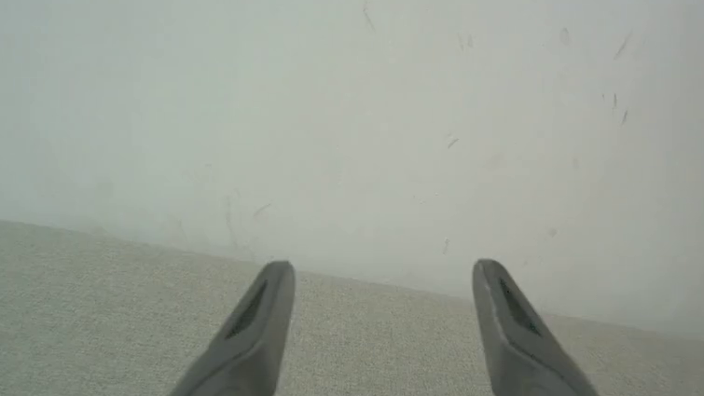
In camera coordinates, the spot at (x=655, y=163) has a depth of 50.9 cm.
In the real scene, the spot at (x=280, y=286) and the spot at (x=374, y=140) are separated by 44.0 cm, point to point.
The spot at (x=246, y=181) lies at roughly 56.1 cm from the camera.
